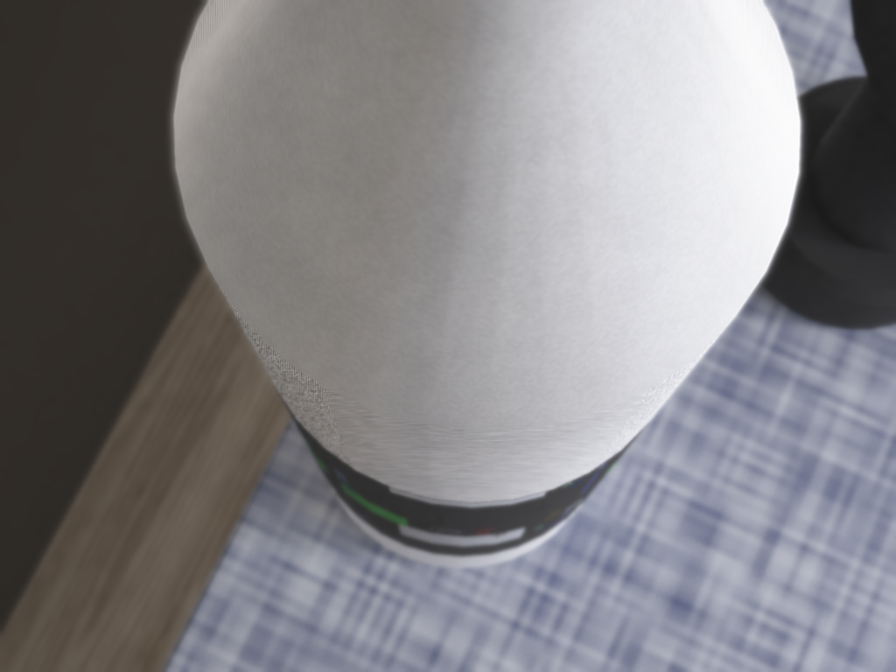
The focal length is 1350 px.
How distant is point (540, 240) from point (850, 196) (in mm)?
241

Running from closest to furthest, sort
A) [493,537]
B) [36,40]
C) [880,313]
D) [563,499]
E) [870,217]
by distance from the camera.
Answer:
[563,499], [493,537], [870,217], [880,313], [36,40]

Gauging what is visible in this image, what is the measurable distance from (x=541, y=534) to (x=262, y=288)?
197 millimetres

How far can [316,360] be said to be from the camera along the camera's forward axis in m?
0.18

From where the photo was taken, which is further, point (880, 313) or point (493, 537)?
point (880, 313)

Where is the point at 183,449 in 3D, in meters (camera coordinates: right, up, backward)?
(-0.201, -0.086, -1.025)

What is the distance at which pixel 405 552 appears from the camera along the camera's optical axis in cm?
38.8

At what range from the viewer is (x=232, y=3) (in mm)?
173

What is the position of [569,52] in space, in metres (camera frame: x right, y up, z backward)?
(0.012, 0.028, -0.135)

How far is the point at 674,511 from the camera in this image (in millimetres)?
408

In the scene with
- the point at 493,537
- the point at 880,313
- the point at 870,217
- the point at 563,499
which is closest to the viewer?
the point at 563,499

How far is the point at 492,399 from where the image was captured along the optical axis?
174mm

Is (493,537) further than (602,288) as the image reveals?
Yes

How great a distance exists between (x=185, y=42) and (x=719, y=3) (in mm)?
714

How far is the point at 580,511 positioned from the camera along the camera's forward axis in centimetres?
40.8

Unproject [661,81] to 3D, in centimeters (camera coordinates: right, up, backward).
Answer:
(2.3, 2.7, -14.6)

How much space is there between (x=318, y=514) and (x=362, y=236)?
260 millimetres

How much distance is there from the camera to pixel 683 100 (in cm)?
15.1

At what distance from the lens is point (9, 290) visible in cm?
74.5

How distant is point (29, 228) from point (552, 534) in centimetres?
44.1

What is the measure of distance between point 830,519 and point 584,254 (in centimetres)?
27.8

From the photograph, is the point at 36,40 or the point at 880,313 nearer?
the point at 880,313

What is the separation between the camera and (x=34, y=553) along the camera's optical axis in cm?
98.1
